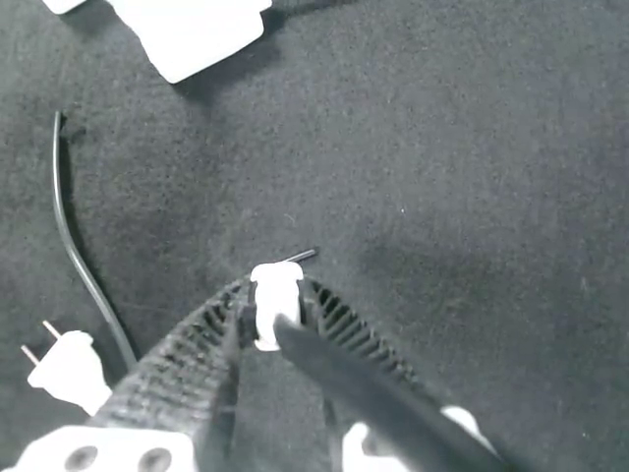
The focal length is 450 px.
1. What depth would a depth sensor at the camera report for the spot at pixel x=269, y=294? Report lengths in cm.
12.2 cm.
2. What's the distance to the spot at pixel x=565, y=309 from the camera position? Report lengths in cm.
17.4 cm.
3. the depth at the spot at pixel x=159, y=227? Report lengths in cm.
18.8 cm.
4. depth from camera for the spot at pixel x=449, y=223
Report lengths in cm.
18.1 cm.
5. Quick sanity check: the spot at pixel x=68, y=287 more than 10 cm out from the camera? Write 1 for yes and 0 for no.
1
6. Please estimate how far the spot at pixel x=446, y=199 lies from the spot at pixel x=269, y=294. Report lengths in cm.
9.6 cm.
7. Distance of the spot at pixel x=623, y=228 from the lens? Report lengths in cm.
17.7 cm.
